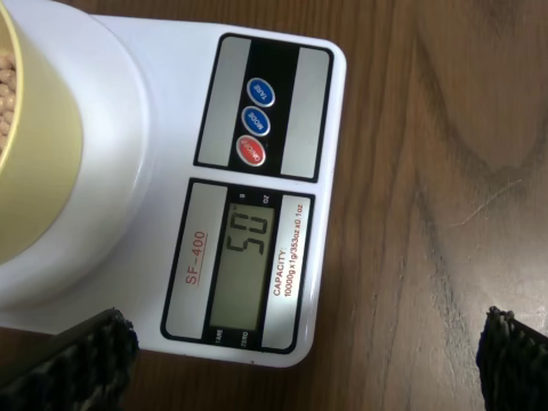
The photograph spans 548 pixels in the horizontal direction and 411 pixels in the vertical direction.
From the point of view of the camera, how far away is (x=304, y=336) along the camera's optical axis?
0.153 m

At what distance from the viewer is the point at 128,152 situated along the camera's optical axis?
0.163 m

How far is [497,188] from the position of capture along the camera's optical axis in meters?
0.166

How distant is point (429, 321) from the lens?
159mm

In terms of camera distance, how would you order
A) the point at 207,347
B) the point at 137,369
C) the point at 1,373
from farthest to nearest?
the point at 137,369 > the point at 207,347 > the point at 1,373

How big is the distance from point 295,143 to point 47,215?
0.332 ft

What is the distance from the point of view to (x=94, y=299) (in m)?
0.161

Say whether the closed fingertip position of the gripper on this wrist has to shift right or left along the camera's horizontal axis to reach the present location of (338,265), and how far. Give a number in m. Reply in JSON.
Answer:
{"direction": "right", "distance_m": 0.022}

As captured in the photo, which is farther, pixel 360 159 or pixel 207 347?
pixel 360 159

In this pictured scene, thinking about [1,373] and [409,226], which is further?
[409,226]

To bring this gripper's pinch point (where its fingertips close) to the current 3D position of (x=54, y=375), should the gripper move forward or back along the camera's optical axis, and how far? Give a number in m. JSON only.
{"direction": "back", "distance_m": 0.020}

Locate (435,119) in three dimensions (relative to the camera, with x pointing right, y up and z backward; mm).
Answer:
(80, 43, -178)

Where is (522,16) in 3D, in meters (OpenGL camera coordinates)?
(0.131, 0.100, -0.182)

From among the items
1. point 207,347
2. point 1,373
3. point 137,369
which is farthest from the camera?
point 137,369

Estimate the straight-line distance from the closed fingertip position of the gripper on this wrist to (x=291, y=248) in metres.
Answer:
0.067

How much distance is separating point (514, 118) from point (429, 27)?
0.065 metres

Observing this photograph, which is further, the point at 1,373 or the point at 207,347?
the point at 207,347

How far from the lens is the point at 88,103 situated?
0.166m

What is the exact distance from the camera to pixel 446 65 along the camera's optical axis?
0.600ft

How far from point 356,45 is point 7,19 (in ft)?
0.483

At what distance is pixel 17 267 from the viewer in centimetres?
15.5

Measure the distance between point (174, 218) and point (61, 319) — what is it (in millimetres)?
61

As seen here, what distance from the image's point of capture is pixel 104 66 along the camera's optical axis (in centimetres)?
17.1

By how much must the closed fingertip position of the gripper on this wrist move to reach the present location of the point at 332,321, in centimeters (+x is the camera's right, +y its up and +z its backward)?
(1.8, -1.9, -7.1)

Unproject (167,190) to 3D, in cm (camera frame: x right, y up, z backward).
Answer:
(-4.6, 0.7, -16.8)

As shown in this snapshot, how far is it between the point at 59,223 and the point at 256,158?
83 millimetres

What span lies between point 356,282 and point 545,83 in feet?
0.452
